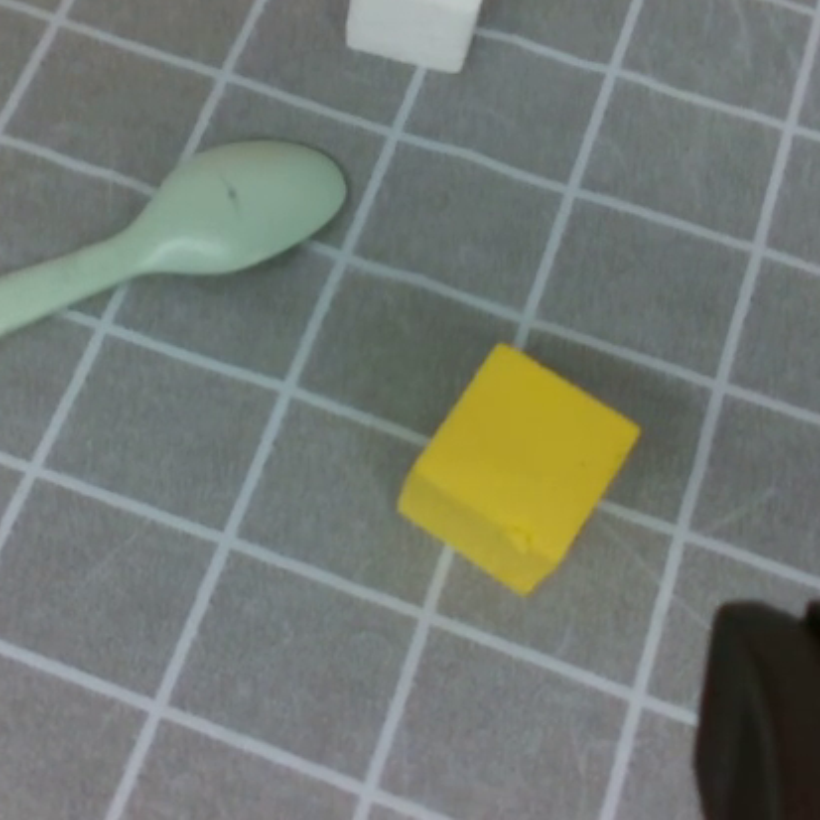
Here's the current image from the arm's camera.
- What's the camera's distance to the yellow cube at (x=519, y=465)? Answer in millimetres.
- ~247 mm
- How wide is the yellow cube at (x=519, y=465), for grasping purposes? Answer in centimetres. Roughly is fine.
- ~3 cm
